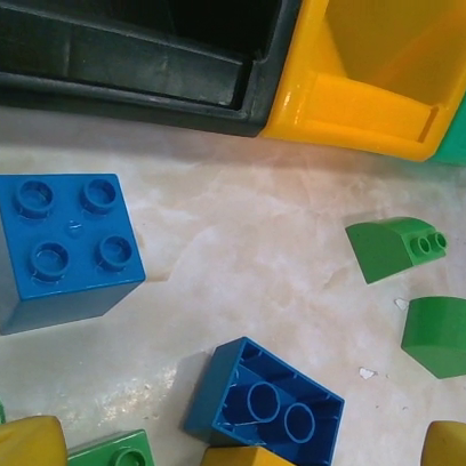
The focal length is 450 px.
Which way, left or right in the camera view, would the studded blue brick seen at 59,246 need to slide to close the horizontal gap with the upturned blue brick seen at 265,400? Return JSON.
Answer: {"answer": "right"}
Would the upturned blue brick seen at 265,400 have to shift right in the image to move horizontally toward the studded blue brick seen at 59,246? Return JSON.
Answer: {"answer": "no"}
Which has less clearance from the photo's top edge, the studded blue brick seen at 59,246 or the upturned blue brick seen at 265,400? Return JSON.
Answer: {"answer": "the studded blue brick"}
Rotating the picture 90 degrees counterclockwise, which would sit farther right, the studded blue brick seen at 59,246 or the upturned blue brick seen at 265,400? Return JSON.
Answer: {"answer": "the upturned blue brick"}
